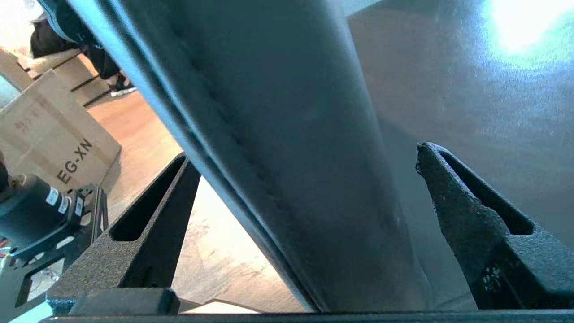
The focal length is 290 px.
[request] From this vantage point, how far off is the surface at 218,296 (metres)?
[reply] Looks like 0.794 m.
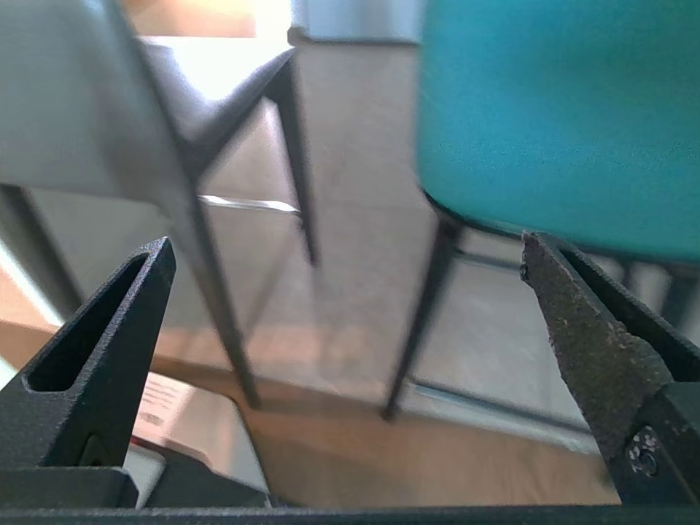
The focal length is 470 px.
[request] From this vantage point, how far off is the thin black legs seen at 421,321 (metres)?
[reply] Looks like 0.686 m.
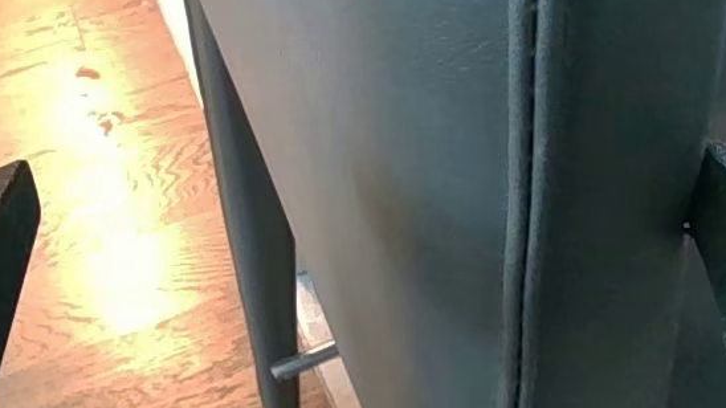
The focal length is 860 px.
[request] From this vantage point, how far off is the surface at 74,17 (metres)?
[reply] Looks like 1.272 m.
